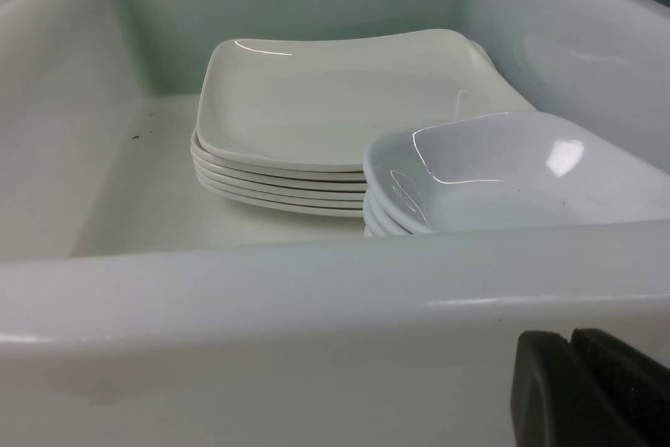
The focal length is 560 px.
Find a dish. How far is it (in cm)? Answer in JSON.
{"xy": [512, 169], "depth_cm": 29.4}
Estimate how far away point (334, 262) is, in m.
0.135
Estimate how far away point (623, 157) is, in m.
0.266
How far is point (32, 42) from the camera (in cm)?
36.1
